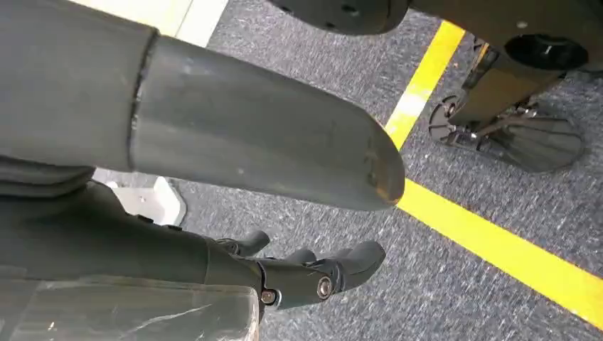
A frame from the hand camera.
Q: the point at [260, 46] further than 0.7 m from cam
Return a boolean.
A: true
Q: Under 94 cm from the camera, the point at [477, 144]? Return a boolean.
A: true
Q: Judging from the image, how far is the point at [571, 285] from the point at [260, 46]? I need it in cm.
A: roughly 112.4 cm
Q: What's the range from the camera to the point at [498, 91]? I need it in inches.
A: roughly 13.6 in
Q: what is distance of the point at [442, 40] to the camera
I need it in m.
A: roughly 0.719 m
